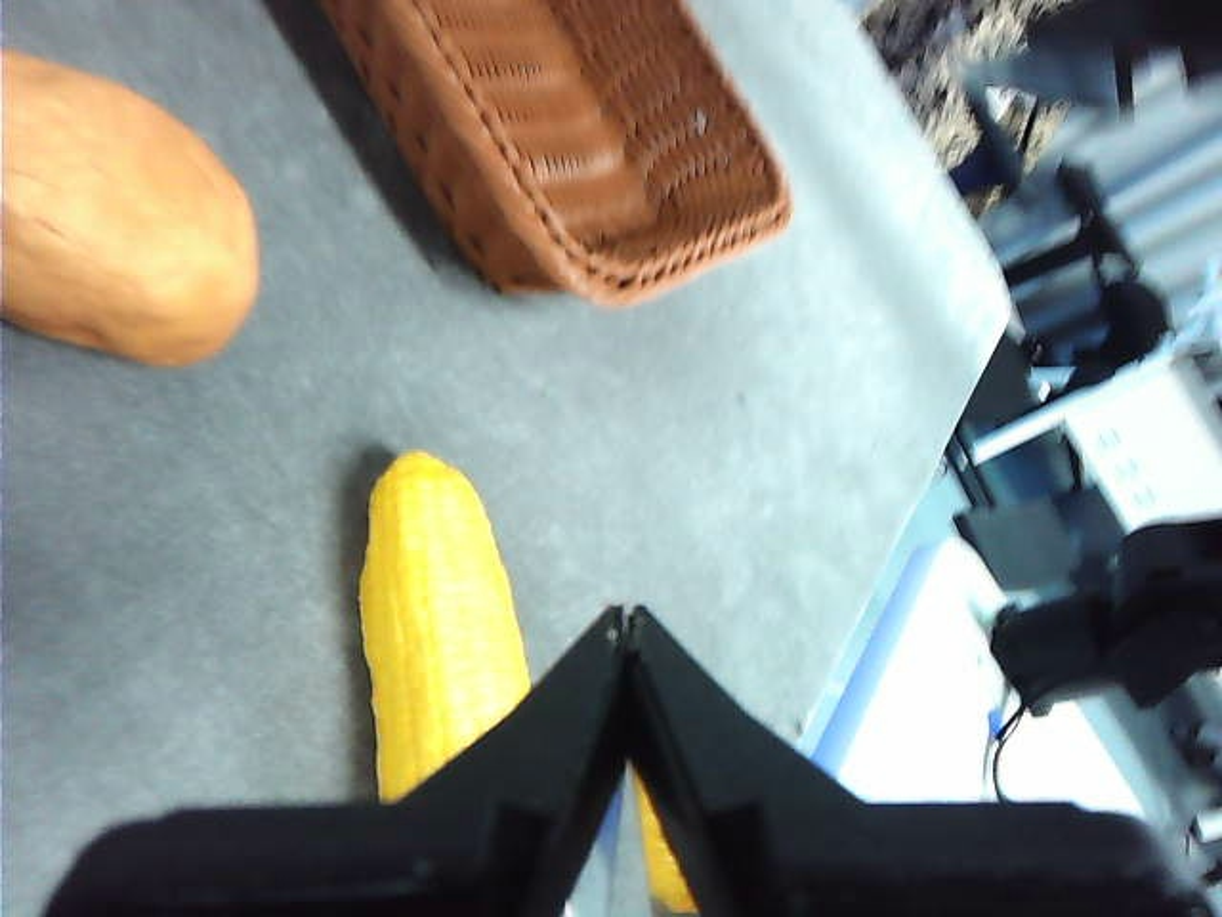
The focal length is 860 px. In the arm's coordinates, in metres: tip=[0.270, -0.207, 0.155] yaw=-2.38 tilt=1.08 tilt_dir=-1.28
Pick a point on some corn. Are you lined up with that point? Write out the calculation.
Corn: at (443, 639)
Going straight down, the gripper lands at: (277, 782)
Gap right in the image ≈ 0.026 m
Gap up in the image ≈ 0.035 m
Image right, in the arm's axes = (cos(yaw), sin(yaw)) = (cos(-2.38), sin(-2.38)) = (-0.724, -0.690)
Image up, in the arm's axes = (-sin(yaw), cos(yaw)) = (0.690, -0.724)
Move = gap right * image right + gap up * image up = 0.026 * (-0.724, -0.690) + 0.035 * (0.690, -0.724) = (0.005, -0.043) m
New position = tip + move = (0.270, -0.207) + (0.005, -0.043) = (0.275, -0.250) m
Distance to move = sqrt(0.005^2 + (-0.043)^2) = 0.043 m
Lined up (within 0.02 m)? 0.043 >= 0.02, so no
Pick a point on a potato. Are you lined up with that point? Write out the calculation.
Potato: at (128, 224)
Going straight down, the gripper lands at: (277, 782)
Gap right in the image ≈ -0.077 m
Gap up in the image ≈ 0.101 m
Image right, in the arm's axes = (cos(yaw), sin(yaw)) = (cos(-2.38), sin(-2.38)) = (-0.724, -0.690)
Image up, in the arm's axes = (-sin(yaw), cos(yaw)) = (0.690, -0.724)
Move = gap right * image right + gap up * image up = -0.077 * (-0.724, -0.690) + 0.101 * (0.690, -0.724) = (0.125, -0.020) m
New position = tip + move = (0.270, -0.207) + (0.125, -0.020) = (0.395, -0.227) m
Distance to move = sqrt(0.125^2 + (-0.020)^2) = 0.127 m
Lined up (within 0.02 m)? 0.127 >= 0.02, so no
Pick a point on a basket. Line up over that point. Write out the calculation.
Basket: at (587, 153)
Going straight down, the gripper lands at: (277, 782)
Gap right in the image ≈ 0.080 m
Gap up in the image ≈ 0.284 m
Image right, in the arm's axes = (cos(yaw), sin(yaw)) = (cos(-2.38), sin(-2.38)) = (-0.724, -0.690)
Image up, in the arm's axes = (-sin(yaw), cos(yaw)) = (0.690, -0.724)
Move = gap right * image right + gap up * image up = 0.080 * (-0.724, -0.690) + 0.284 * (0.690, -0.724) = (0.138, -0.261) m
New position = tip + move = (0.270, -0.207) + (0.138, -0.261) = (0.408, -0.468) m
Distance to move = sqrt(0.138^2 + (-0.261)^2) = 0.295 m
Lined up already (within 0.02 m)? 0.295 >= 0.02, so no
